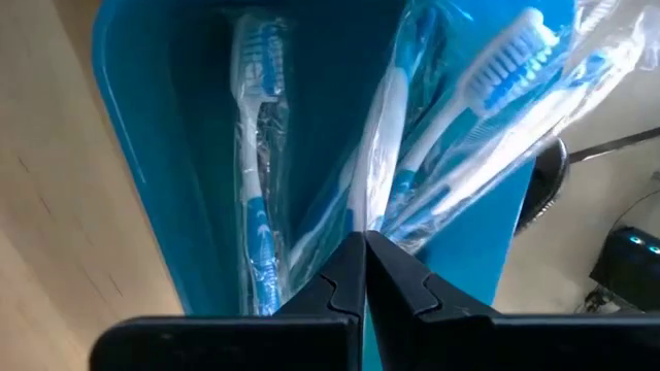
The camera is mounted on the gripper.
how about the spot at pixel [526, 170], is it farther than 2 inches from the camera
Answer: yes
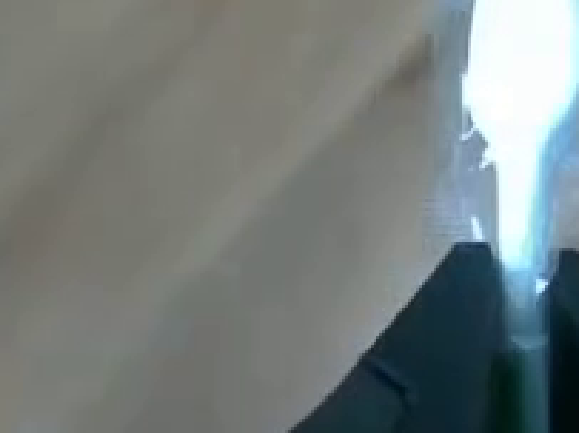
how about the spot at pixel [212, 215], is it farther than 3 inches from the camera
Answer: yes
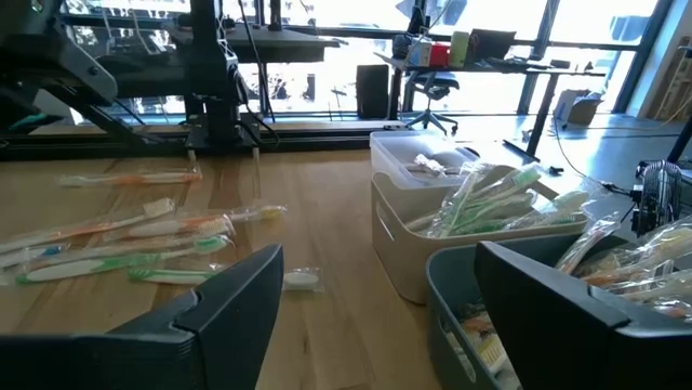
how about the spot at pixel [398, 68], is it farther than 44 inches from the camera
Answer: yes
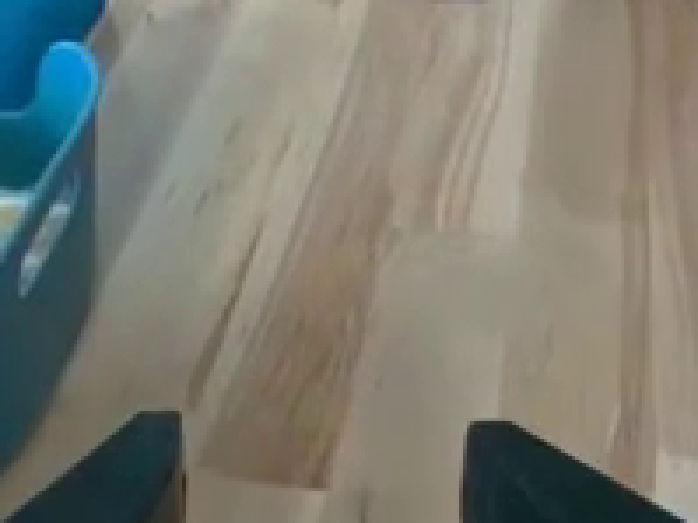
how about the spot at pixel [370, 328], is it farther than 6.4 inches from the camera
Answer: yes
